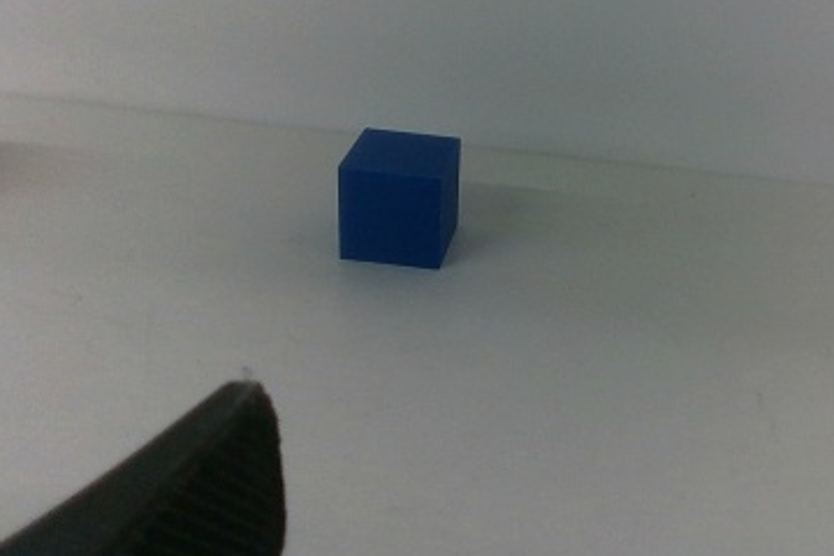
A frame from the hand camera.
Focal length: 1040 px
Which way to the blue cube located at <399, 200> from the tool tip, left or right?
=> left
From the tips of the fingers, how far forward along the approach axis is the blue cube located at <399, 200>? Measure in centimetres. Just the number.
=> 36.6
